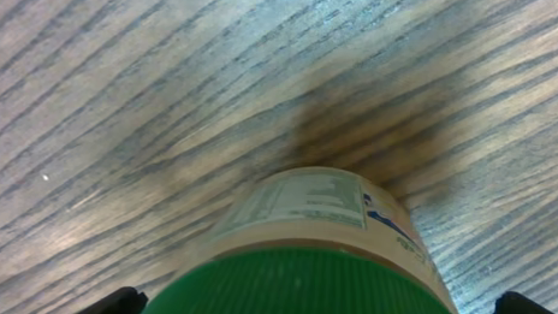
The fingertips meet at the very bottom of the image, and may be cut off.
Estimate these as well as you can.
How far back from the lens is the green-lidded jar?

Estimated at 5.9 cm.

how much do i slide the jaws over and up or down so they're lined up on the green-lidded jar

Jog 0.2 cm to the left and 2.8 cm up.

